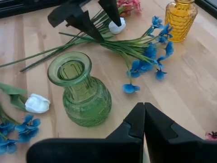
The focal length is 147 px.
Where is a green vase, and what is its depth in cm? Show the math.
Pixel: (81, 91)
Opposite edges: (62, 98), (99, 79)
Size in the image = √((99 - 62)² + (98 - 79)²) = 42 px
True size ≈ 5.7 cm
Depth = focal length × true size / size in the image = 147 × 5.7 / 42 = 19.9 cm
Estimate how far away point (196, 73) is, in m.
0.32
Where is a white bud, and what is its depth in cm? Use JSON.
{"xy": [116, 27], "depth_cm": 38.6}
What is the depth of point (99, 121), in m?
0.23
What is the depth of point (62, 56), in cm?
17.7
